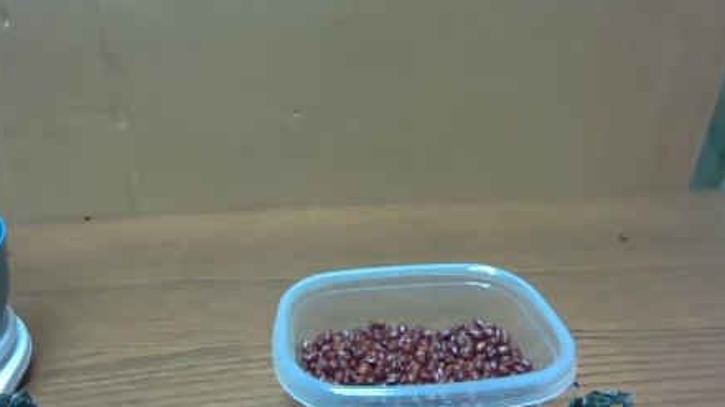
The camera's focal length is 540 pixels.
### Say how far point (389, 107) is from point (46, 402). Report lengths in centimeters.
They're about 43.0 centimeters apart.

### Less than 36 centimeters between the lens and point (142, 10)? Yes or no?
no

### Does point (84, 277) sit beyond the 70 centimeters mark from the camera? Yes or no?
no

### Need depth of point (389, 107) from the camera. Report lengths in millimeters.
597 millimeters or so.

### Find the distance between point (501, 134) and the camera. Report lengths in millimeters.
Roughly 625 millimeters.

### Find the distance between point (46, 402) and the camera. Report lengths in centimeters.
Looks like 33.1 centimeters.

